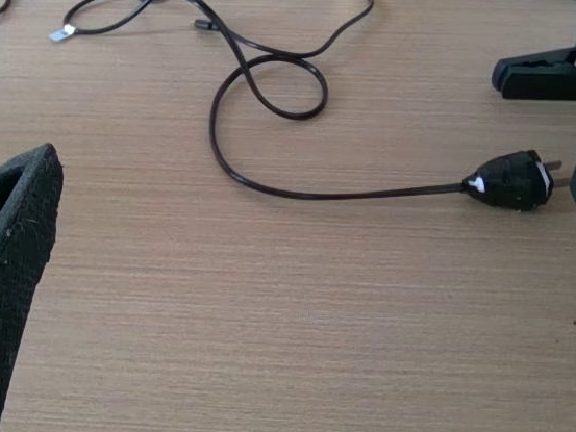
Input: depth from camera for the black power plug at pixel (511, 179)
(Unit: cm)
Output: 35 centimetres
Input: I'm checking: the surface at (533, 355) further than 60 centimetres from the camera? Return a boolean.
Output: false
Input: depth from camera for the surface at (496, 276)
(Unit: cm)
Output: 33 centimetres
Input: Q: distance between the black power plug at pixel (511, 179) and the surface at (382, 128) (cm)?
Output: 9 centimetres
